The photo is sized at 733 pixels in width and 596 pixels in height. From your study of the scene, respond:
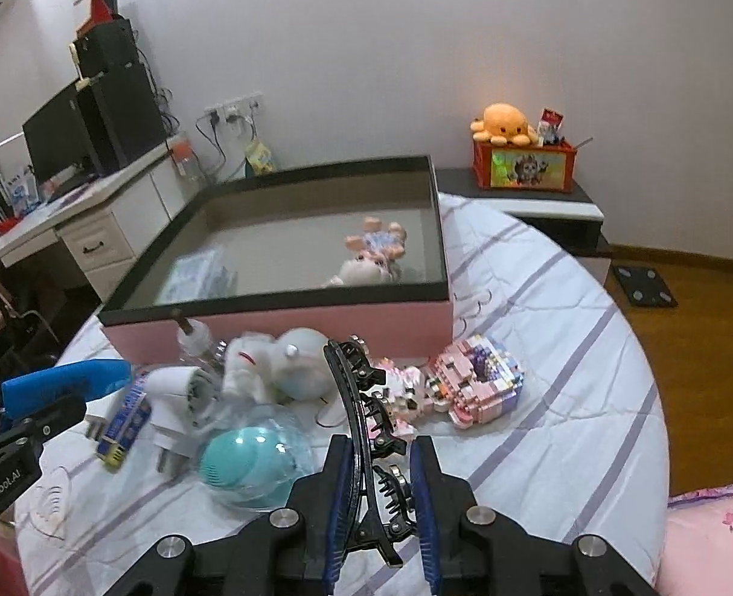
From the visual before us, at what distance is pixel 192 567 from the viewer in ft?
0.178

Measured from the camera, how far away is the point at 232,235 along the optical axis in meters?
0.418

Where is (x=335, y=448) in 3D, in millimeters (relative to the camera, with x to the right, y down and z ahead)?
(-9, 43, 100)

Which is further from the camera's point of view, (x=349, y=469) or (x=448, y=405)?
(x=448, y=405)

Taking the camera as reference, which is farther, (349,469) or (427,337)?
(427,337)

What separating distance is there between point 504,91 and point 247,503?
1368 millimetres

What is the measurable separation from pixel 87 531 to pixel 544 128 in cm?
146.3

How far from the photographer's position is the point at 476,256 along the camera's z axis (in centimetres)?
31.7

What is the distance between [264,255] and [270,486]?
249 millimetres

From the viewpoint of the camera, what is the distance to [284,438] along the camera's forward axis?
18.6cm

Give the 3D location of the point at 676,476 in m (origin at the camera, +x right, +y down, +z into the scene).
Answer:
(0.866, 0.452, 0.672)

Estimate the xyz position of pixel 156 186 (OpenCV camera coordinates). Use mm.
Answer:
(-747, -425, 1150)

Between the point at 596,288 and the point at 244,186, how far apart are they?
387 millimetres

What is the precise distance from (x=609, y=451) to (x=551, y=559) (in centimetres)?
14.8

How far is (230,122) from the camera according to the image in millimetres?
1247

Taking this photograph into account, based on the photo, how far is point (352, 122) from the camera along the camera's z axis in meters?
1.245

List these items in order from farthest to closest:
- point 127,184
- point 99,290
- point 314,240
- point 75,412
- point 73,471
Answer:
point 99,290 > point 127,184 > point 314,240 > point 73,471 > point 75,412

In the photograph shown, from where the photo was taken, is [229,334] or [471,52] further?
[471,52]

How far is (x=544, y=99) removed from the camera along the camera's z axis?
3.566ft

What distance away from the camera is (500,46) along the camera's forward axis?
996 millimetres

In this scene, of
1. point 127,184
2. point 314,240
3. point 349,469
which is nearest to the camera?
point 349,469

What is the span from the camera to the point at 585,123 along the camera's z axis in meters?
1.106

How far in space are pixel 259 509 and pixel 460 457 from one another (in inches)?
4.47
